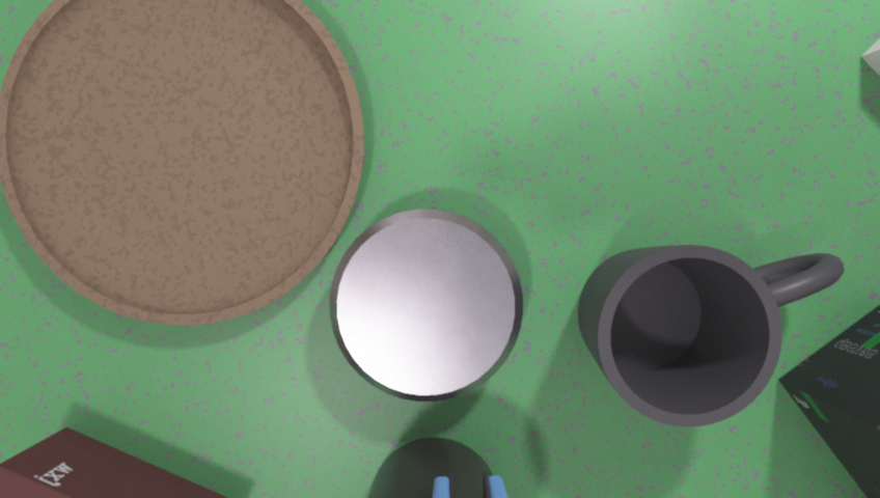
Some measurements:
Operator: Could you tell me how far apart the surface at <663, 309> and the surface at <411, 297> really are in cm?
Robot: Roughly 12 cm
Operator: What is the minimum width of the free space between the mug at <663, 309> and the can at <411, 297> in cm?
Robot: Roughly 3 cm
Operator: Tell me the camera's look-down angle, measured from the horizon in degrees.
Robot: Roughly 87 degrees
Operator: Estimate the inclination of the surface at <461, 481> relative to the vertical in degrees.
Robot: Roughly 1 degree
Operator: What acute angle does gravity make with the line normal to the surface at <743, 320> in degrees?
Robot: Roughly 86 degrees
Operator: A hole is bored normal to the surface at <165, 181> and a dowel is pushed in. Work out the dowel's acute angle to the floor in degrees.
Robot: Roughly 90 degrees
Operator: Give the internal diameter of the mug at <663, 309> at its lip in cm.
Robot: Roughly 6 cm
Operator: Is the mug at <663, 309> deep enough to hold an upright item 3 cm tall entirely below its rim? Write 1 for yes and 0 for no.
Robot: 1
